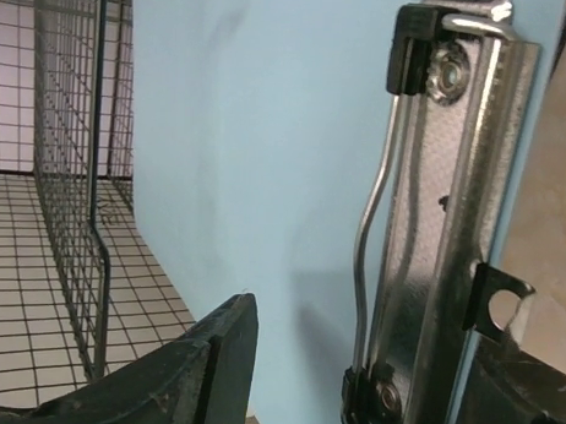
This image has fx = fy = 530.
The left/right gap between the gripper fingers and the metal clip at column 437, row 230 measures 1.9 cm right.
